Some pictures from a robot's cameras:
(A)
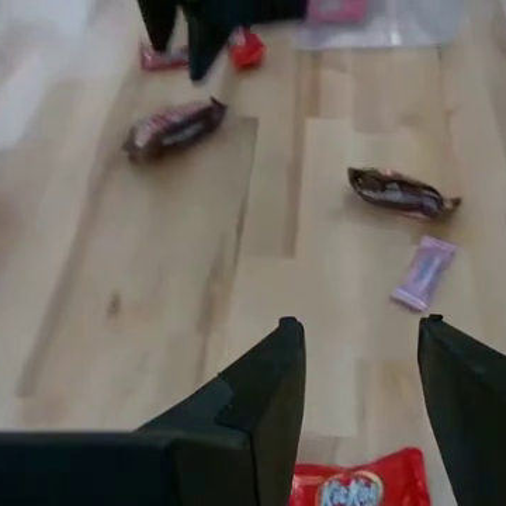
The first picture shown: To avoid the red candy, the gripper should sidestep left.
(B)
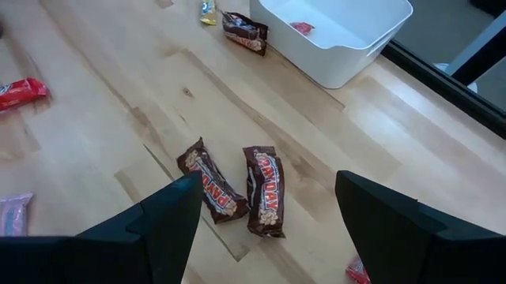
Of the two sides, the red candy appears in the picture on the left.
